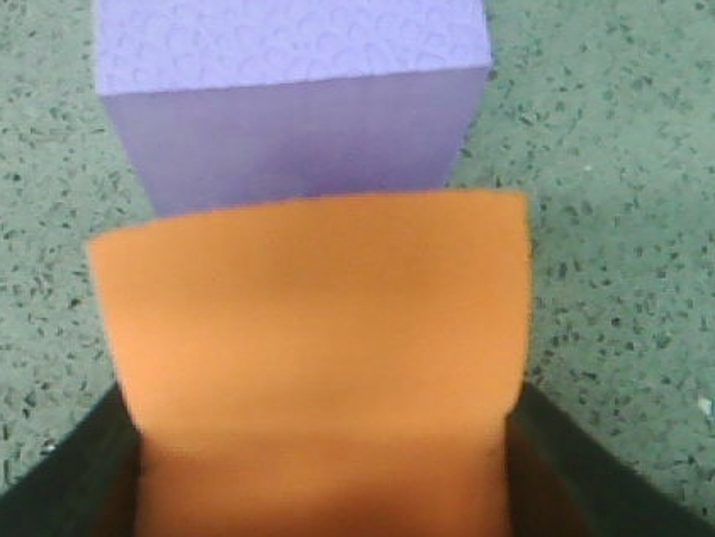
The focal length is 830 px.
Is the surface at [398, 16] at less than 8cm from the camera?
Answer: no
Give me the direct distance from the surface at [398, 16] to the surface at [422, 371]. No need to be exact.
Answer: about 6cm
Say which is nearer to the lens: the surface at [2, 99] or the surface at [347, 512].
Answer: the surface at [347, 512]
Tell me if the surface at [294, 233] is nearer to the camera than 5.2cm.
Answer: no
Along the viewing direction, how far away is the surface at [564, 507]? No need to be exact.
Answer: about 9cm
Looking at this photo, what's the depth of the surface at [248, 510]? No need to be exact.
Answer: about 10cm
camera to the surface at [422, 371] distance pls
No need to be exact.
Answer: about 10cm
